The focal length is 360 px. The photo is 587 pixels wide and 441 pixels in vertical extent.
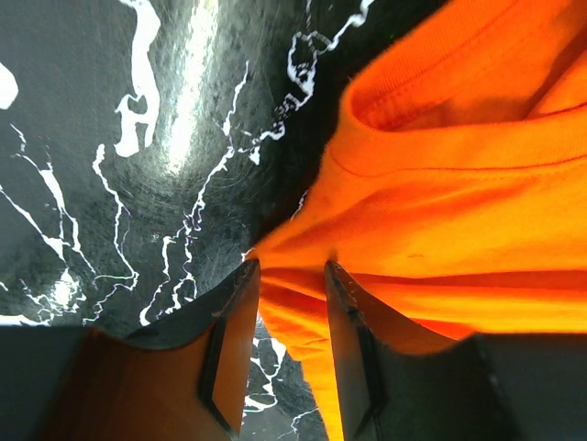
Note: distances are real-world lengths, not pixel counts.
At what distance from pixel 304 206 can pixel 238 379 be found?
0.211ft

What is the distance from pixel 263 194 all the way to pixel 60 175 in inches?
3.08

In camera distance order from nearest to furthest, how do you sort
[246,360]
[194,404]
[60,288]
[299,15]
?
[194,404] < [299,15] < [246,360] < [60,288]

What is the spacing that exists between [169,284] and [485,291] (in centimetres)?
13.8

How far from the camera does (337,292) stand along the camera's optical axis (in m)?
0.112

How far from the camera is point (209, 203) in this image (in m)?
0.140

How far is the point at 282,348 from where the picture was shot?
7.50 inches

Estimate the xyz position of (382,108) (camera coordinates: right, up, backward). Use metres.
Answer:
(0.028, 0.036, -0.112)

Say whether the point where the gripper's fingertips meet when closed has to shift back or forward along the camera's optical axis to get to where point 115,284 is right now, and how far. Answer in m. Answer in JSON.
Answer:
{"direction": "forward", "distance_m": 0.020}

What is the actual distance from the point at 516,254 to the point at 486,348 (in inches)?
4.80

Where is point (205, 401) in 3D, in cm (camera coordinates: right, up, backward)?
(-1.7, -3.4, -6.9)

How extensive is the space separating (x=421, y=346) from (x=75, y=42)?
0.127 m

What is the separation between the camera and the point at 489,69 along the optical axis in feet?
0.342

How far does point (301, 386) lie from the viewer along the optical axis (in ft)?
0.692

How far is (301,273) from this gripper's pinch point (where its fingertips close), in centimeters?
0.6

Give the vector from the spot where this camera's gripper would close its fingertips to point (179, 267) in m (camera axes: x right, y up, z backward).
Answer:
(-0.050, 0.000, -0.011)

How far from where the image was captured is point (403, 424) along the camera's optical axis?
5.8 cm

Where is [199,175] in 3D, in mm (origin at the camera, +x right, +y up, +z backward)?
(-35, 18, -133)

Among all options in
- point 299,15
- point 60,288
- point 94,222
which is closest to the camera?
point 299,15

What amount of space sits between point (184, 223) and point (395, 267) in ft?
0.288

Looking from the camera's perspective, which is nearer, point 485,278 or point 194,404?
point 194,404

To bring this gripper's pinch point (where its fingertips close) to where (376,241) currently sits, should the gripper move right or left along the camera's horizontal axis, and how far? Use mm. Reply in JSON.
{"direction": "right", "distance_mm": 33}

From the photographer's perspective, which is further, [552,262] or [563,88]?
[552,262]

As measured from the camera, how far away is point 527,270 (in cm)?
14.0

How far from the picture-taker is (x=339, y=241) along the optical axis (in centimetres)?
13.9

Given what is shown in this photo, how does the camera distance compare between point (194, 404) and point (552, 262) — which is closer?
point (194, 404)

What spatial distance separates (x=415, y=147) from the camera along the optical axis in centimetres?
11.5
